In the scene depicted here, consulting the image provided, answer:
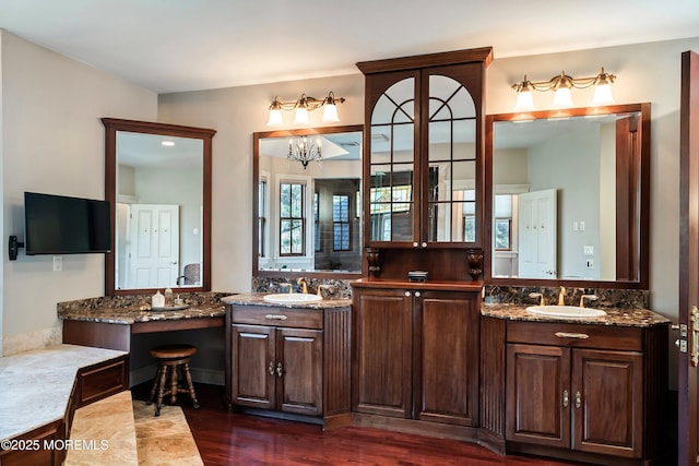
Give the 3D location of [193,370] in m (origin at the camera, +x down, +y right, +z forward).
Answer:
(1.26, -1.42, 4.09)

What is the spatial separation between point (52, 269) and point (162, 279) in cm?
82

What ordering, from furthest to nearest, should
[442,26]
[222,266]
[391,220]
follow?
[222,266]
[391,220]
[442,26]

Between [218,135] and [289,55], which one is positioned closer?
[289,55]

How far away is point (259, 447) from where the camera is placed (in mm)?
2871

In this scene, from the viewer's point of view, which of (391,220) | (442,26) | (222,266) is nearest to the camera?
(442,26)

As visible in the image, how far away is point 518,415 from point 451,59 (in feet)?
7.92

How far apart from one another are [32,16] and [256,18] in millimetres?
1349

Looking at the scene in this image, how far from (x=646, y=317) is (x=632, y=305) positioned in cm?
29

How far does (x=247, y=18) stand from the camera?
2.73 meters

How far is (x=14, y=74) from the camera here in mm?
2932

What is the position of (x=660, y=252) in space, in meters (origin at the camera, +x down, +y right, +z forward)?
(0.13, 2.05, 2.96)

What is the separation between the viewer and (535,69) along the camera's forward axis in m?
3.23

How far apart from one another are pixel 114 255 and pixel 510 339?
10.1 feet

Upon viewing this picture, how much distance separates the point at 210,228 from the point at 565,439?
311 centimetres

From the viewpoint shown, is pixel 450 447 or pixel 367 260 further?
pixel 367 260

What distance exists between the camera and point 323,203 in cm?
368

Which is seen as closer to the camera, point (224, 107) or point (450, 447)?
point (450, 447)

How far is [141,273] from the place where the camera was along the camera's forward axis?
3.76m

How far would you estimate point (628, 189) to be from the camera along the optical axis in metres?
3.03

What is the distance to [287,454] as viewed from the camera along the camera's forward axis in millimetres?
2785

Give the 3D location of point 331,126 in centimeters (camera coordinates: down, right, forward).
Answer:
(-88, -15, 369)

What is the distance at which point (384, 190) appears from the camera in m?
3.38
